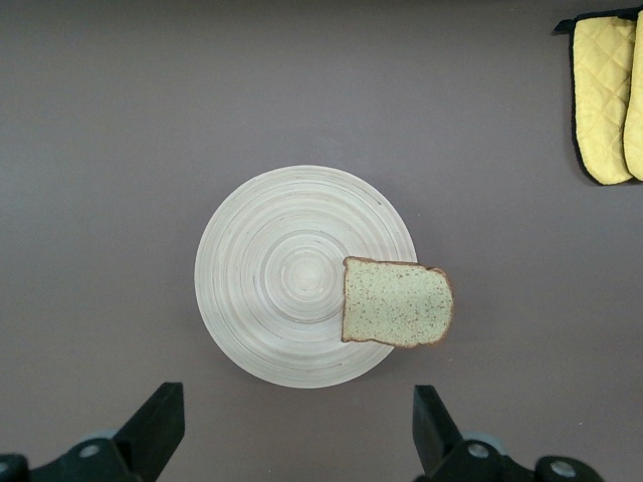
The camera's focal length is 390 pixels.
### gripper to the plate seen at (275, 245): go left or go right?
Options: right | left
left

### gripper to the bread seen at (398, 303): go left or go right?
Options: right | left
right

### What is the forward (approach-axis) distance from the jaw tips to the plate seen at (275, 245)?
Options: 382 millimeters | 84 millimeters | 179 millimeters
382 millimeters

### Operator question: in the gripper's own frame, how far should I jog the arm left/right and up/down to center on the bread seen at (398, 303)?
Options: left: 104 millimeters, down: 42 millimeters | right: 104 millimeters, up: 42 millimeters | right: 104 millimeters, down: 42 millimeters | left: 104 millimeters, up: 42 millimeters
right: 104 millimeters, down: 42 millimeters

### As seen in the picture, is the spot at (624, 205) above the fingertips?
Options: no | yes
yes

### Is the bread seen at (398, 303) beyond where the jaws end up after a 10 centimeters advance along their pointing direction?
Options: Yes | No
Yes

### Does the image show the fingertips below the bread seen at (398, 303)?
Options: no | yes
yes

